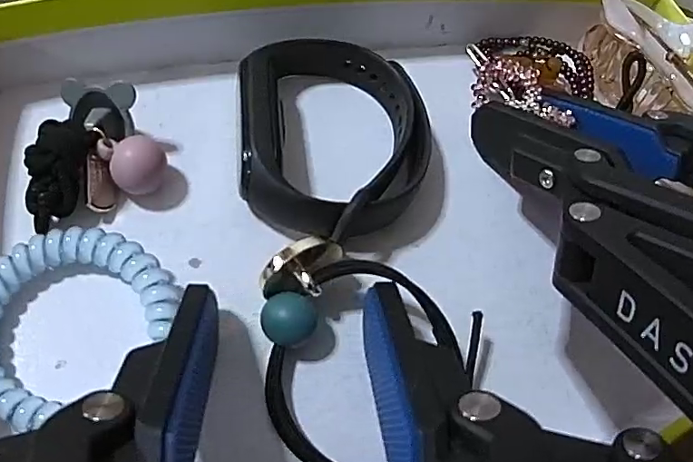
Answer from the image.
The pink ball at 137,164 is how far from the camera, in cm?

13.7 cm

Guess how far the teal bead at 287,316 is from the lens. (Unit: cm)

11.9 cm

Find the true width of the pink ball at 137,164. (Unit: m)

0.014 m

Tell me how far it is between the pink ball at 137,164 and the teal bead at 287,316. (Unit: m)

0.053 m

